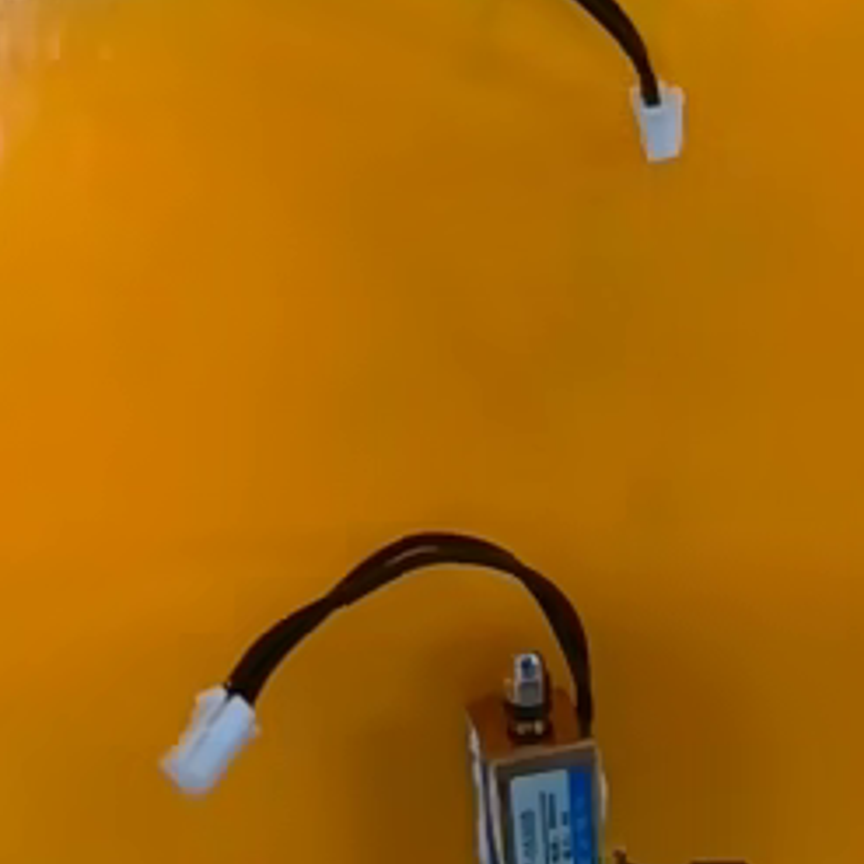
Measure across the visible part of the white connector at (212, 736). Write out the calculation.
Real span: about 1.4 cm
Edges: (181, 789), (237, 696)
Apparent span = sqrt((237 - 181)^2 + (789 - 696)^2) = 109 px
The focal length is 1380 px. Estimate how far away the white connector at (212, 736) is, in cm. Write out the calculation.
Distance = focal length * real span / apparent span = 1380 * 1.4 / 109 = 17.7 cm
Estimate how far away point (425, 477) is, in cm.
17.2
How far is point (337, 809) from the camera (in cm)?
17.7
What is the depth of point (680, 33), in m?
0.17
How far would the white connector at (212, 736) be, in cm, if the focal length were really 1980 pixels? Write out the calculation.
Distance = focal length * real span / apparent span = 1980 * 1.4 / 109 = 25.4 cm
